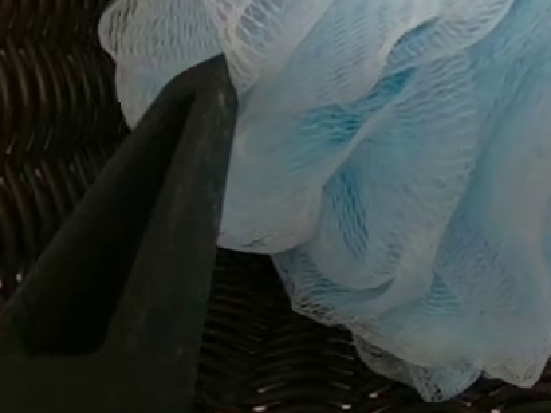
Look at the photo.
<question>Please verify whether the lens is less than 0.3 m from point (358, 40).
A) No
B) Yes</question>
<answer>B</answer>
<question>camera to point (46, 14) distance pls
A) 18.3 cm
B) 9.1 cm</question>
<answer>A</answer>
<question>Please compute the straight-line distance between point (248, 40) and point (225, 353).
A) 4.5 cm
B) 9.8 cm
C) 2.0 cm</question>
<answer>B</answer>
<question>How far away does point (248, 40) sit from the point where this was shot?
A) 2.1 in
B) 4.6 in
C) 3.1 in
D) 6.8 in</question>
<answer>B</answer>
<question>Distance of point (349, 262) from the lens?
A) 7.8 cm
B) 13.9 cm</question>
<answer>B</answer>
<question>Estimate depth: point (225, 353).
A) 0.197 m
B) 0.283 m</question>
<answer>A</answer>
